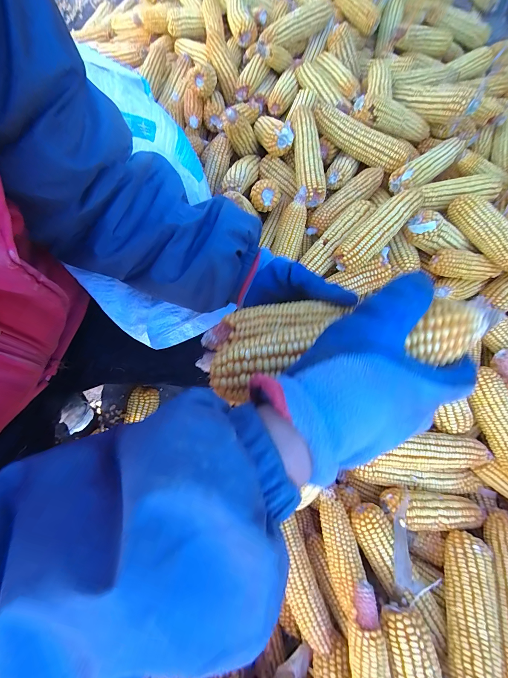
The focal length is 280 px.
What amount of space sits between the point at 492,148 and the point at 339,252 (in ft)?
1.561

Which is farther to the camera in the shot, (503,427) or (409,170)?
(409,170)

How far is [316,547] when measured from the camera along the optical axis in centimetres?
46.4

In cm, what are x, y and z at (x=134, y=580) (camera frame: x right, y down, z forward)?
(-3.9, 7.8, 9.6)

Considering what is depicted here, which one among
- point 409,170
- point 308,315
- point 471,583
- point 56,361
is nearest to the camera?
point 308,315

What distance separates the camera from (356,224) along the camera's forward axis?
0.493m

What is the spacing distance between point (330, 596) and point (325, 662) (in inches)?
2.57

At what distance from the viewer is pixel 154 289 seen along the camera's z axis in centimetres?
31.7

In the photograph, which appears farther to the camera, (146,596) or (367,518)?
(367,518)

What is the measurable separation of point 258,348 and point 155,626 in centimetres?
15.5

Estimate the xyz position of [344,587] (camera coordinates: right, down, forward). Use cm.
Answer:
(12.1, 33.0, 40.6)

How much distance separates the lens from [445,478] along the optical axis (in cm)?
49.0

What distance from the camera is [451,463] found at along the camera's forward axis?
0.459m

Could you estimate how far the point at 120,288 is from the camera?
1.198ft

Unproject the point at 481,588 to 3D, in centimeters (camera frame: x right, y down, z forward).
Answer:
(29.6, 32.2, 40.1)

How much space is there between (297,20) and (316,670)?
4.139 feet

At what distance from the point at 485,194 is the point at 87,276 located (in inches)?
27.29

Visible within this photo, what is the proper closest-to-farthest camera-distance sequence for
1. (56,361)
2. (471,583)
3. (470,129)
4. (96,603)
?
(96,603) < (56,361) < (471,583) < (470,129)

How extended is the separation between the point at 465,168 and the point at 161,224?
24.54 inches

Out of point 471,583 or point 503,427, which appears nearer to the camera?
point 471,583

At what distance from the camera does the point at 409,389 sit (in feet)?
0.547

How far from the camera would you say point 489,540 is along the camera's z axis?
1.500 ft

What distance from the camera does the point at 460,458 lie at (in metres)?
0.458
